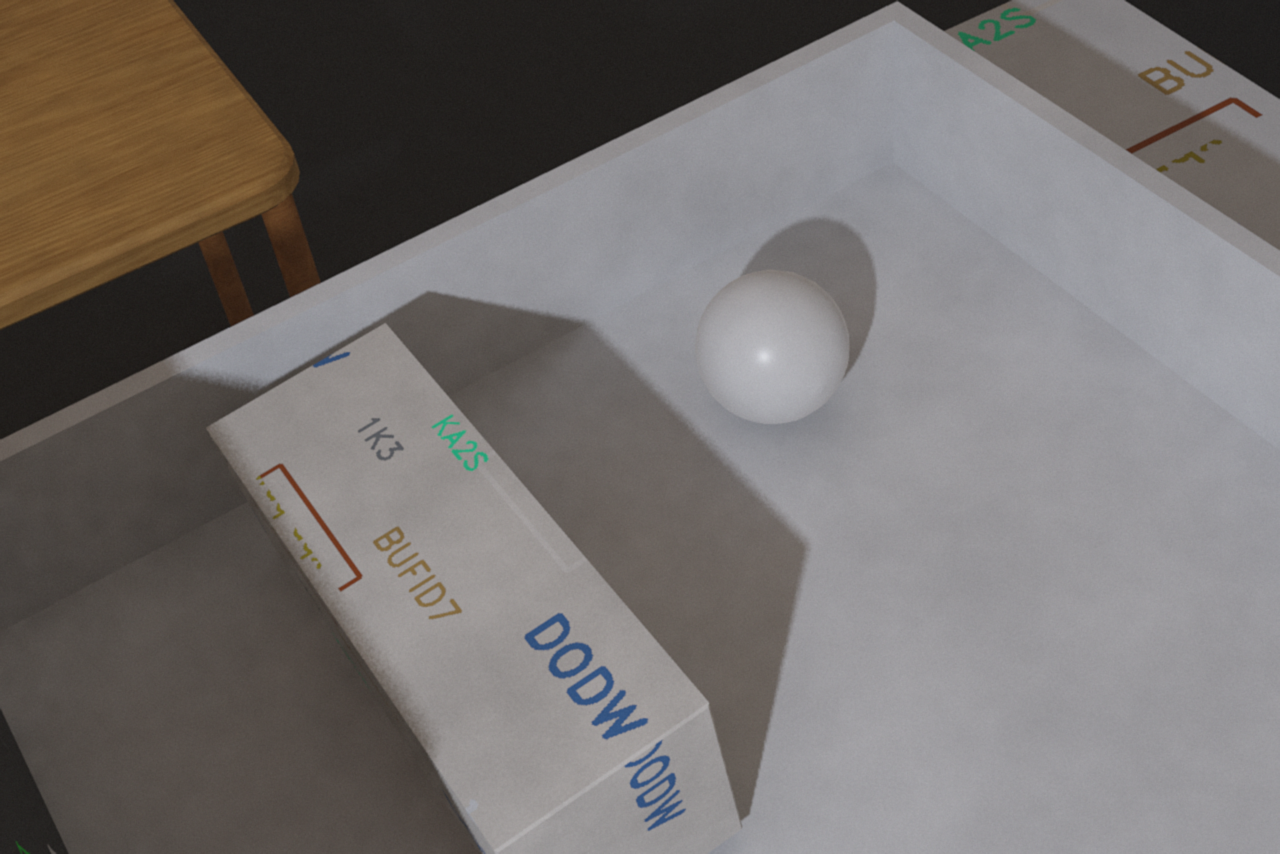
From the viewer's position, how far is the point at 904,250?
691 millimetres

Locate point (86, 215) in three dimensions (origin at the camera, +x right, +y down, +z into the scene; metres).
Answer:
(-0.429, -0.164, 1.304)

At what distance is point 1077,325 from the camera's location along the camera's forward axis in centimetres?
65.2

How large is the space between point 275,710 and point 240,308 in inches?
53.19

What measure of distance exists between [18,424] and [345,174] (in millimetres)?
499

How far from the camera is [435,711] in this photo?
1.545 ft

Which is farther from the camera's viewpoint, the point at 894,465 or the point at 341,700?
the point at 894,465

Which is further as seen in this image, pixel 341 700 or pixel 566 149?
pixel 566 149

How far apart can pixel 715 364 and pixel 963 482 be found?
9.9cm

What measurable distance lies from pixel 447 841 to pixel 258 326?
0.19 metres

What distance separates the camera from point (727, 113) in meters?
0.66

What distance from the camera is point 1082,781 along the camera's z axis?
0.52 metres

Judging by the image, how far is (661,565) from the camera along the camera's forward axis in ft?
1.94

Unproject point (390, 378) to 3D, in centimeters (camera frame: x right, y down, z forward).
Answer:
(-8.3, -1.6, 55.8)

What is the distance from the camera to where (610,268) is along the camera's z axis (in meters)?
0.67

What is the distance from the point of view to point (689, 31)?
7.196 ft

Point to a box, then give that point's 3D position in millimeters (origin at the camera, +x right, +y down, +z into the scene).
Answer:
(476, 617), at (-48, 55, 489)
